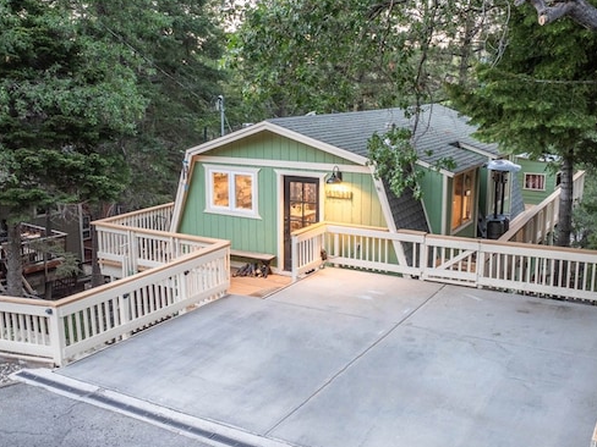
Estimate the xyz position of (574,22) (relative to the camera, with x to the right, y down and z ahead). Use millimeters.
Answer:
(2677, -1952, 5503)

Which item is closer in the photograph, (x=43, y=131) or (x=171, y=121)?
(x=43, y=131)

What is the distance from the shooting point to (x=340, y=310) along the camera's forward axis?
25.7 feet

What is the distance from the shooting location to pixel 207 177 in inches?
447

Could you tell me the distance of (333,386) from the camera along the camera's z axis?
221 inches

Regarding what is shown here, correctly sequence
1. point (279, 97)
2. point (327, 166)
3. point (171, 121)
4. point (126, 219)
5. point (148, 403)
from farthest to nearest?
point (279, 97)
point (171, 121)
point (126, 219)
point (327, 166)
point (148, 403)

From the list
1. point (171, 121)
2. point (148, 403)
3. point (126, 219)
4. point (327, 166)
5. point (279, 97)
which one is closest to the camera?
point (148, 403)

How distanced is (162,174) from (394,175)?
31.1 feet

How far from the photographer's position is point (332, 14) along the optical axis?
22.9ft

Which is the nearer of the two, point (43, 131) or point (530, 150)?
point (530, 150)

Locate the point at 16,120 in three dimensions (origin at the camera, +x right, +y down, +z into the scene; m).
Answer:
(-4.24, -1.56, 8.84)

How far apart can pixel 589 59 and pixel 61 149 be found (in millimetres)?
7852

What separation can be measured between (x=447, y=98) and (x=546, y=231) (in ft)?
29.1

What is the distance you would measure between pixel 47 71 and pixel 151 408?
19.8 ft

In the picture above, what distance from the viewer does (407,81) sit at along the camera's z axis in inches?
314

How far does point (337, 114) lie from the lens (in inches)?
543

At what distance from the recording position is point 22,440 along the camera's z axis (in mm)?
4819

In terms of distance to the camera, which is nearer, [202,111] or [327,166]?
[327,166]

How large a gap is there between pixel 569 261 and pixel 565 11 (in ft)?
14.5

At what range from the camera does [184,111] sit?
633 inches

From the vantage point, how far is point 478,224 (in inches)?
503

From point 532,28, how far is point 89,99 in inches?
256

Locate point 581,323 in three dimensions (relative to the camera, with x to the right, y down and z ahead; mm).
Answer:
(3568, 1256, 7115)
